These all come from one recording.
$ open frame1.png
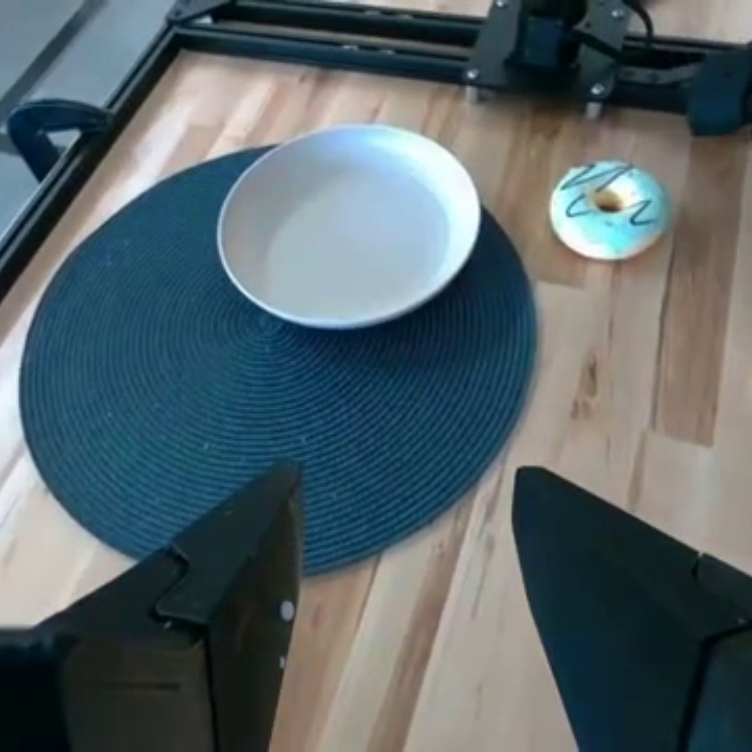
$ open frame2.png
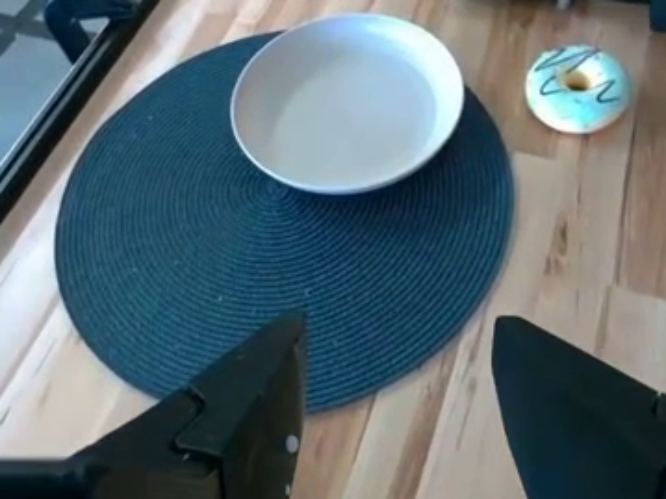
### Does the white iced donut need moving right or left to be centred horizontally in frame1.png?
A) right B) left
B) left

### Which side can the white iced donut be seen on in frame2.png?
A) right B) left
A) right

